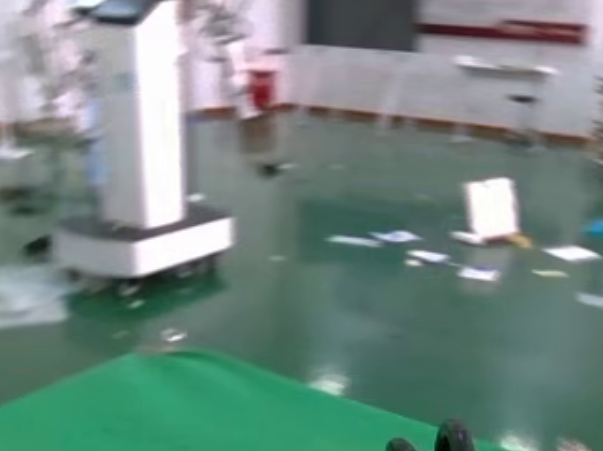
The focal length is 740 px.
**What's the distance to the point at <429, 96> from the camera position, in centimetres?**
Somewhere near 743.9 cm.

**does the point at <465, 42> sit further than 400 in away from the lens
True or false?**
false

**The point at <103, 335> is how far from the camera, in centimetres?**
282.6 cm from the camera.

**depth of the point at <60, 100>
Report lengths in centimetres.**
About 688.0 cm from the camera.

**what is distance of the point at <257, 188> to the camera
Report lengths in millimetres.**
The point at <257, 188> sits about 5490 mm away.

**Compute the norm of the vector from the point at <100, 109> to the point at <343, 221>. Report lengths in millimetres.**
1860 mm or so.

